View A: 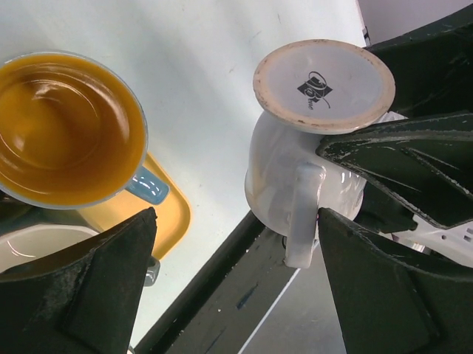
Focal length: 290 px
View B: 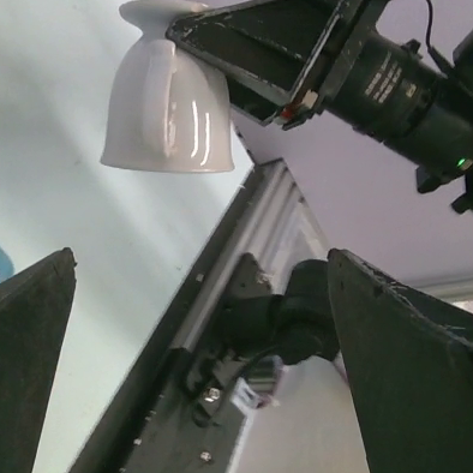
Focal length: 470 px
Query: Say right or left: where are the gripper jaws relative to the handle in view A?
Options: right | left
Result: left
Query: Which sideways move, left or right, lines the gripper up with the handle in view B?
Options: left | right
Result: left
